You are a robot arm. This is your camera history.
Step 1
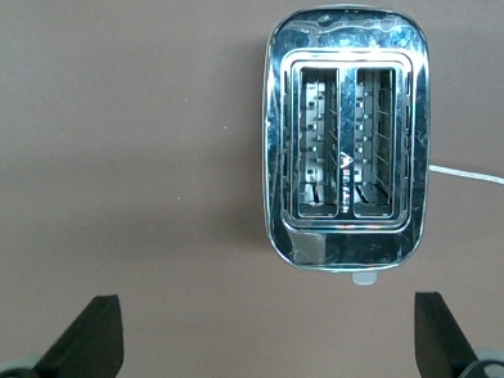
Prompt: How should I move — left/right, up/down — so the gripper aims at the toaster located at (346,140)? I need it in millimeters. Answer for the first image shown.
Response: Right by 55 millimeters; up by 7 millimeters

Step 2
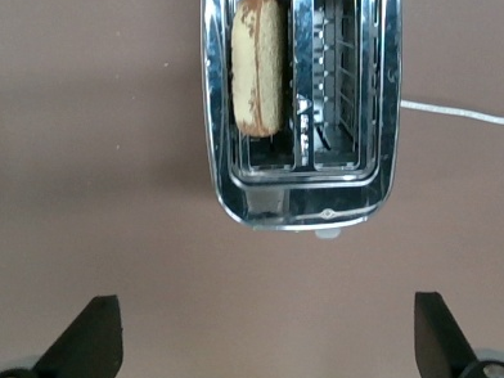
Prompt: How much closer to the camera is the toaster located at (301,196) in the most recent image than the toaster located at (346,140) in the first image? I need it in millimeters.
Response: 60 millimeters

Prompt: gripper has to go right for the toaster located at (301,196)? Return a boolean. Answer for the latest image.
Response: True

